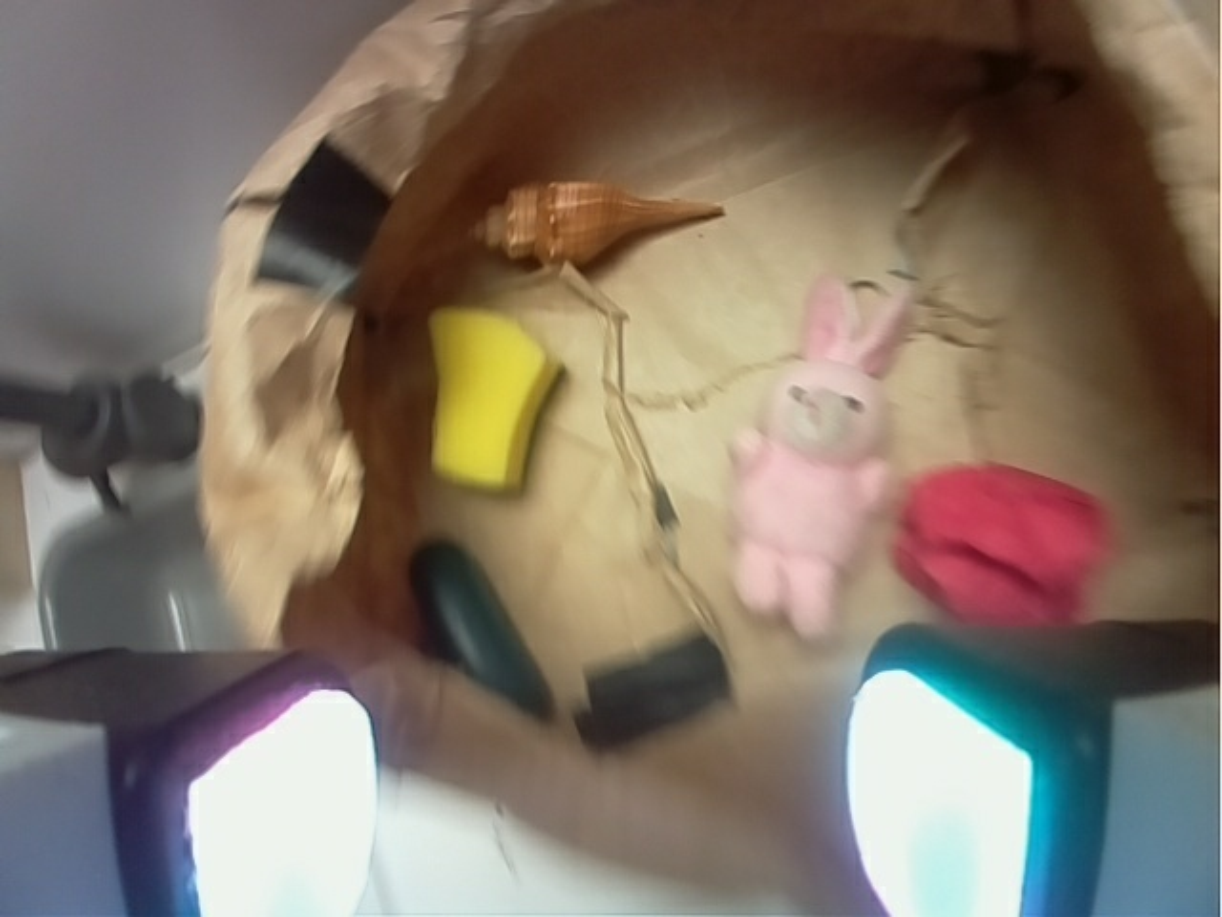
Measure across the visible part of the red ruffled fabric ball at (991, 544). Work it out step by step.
Real span: about 4.7 cm
Edge pixels: (900, 526), (1098, 566)
Span in the image = sqrt((1098 - 900)^2 + (566 - 526)^2) = 202 px
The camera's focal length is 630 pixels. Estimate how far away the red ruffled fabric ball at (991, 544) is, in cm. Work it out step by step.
Distance = focal length * real span / span in the image = 630 * 4.7 / 202 = 14.7 cm
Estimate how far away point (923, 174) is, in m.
0.199
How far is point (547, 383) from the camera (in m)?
0.220
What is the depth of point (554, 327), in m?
0.233
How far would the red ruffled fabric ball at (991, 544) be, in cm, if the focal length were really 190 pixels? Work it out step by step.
Distance = focal length * real span / span in the image = 190 * 4.7 / 202 = 4.4 cm
